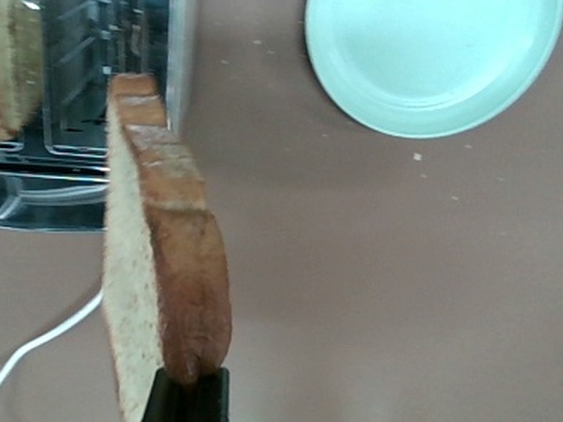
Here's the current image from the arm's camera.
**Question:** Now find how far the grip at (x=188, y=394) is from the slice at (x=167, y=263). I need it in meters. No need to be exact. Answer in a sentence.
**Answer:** Taking depth into account, the slice at (x=167, y=263) and the grip at (x=188, y=394) are 0.03 m apart.

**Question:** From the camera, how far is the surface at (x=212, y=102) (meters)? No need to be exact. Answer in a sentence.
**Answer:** The surface at (x=212, y=102) has a depth from the camera of 0.50 m.

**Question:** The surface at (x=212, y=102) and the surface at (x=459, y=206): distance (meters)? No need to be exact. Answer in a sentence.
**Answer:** The distance of the surface at (x=212, y=102) from the surface at (x=459, y=206) is about 0.25 m.

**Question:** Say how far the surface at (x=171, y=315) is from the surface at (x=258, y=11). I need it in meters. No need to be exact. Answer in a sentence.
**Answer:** The actual distance between the surface at (x=171, y=315) and the surface at (x=258, y=11) is close to 0.37 m.

